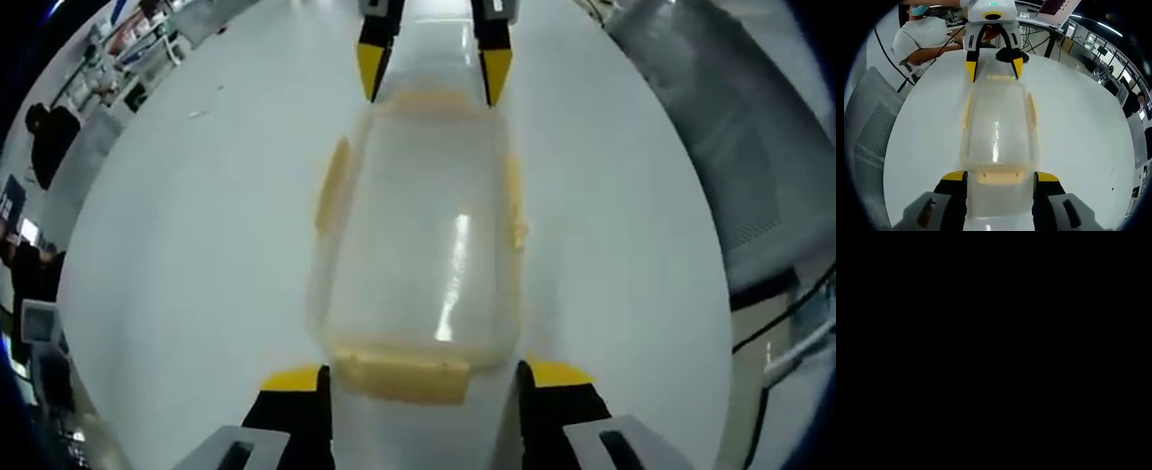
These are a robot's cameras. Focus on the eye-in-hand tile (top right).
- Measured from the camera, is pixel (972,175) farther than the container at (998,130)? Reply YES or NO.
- NO
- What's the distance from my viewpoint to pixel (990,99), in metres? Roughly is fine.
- about 0.19 m
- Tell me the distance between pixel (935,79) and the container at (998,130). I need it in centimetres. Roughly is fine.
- about 22 cm
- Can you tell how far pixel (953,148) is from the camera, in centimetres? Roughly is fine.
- about 14 cm
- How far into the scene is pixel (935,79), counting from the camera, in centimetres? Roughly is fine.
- about 21 cm
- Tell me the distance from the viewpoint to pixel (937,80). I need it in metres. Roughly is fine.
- about 0.21 m
